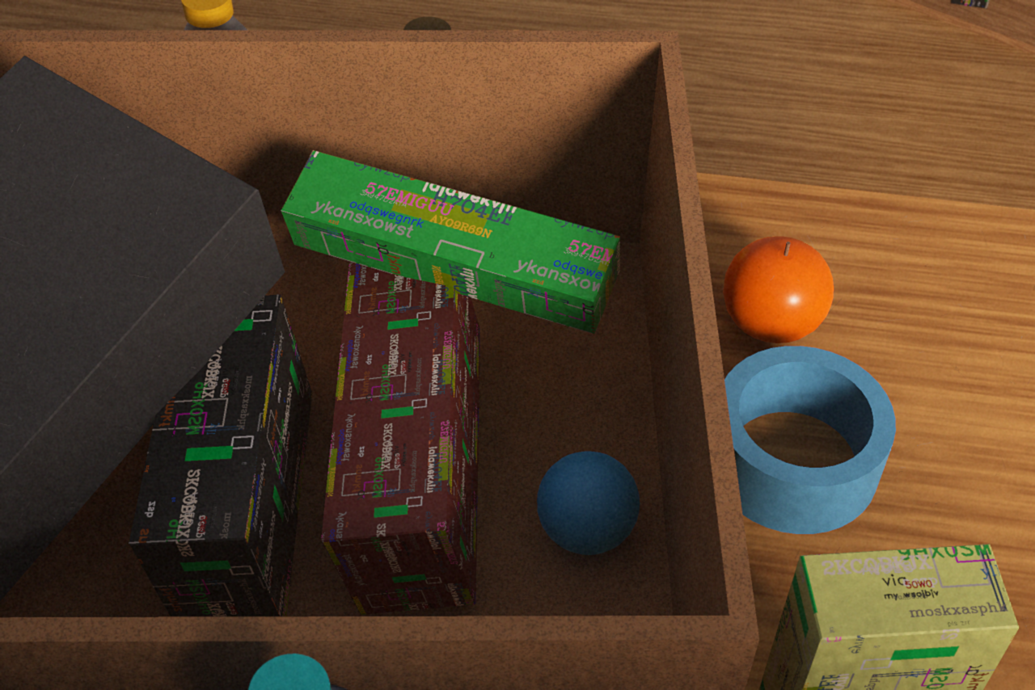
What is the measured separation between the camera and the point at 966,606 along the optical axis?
559 millimetres

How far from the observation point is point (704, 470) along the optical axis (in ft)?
2.048

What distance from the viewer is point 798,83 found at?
245.9cm

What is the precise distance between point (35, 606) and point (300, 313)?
24.7 cm

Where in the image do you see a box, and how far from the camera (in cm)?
(454, 240), 76.1 cm

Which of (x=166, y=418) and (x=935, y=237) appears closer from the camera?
(x=166, y=418)

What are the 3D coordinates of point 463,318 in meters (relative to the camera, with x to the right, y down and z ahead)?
(-0.032, -0.015, 0.804)

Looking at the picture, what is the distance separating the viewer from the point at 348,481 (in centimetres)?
70.7

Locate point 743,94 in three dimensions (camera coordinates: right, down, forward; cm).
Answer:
(40.3, -44.6, 243.8)

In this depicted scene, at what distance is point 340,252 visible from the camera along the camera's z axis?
31.42 inches

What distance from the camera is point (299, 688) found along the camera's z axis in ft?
1.656

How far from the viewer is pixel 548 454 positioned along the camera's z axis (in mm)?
813

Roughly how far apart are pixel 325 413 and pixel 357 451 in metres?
0.119

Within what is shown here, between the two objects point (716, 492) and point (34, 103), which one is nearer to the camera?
point (716, 492)

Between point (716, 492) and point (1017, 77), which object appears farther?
point (1017, 77)

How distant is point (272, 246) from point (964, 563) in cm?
38.7

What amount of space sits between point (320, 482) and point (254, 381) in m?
0.097

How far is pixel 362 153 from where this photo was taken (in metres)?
0.865
